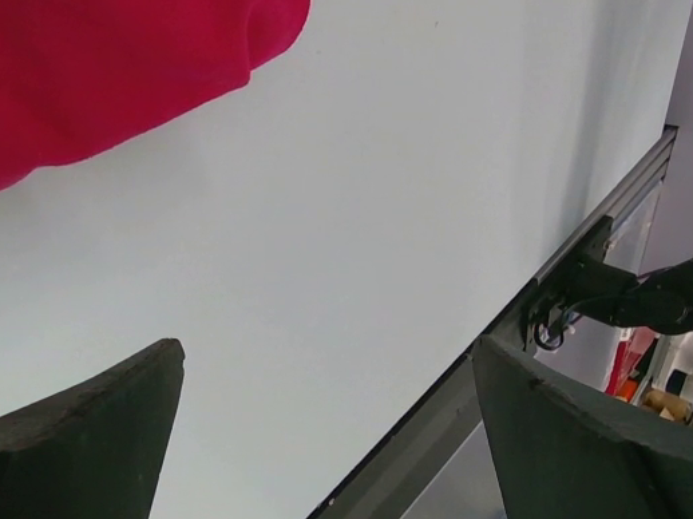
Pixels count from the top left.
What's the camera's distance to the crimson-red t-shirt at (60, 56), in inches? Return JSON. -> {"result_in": 5.6}
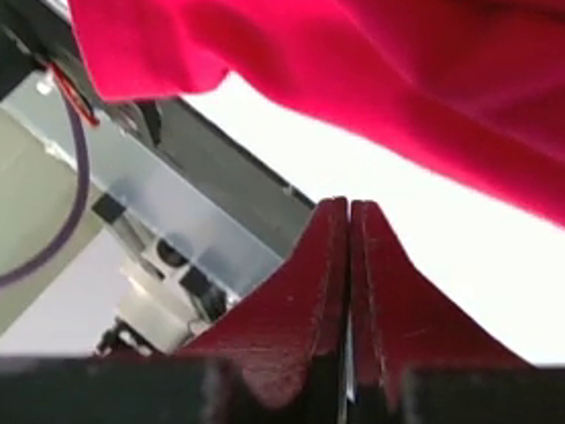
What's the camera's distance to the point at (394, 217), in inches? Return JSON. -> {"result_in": 11.0}
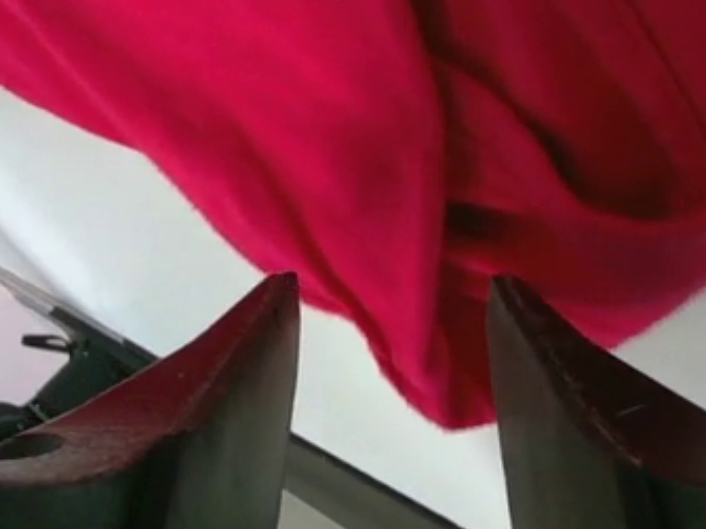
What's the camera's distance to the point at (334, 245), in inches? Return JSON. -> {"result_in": 6.8}
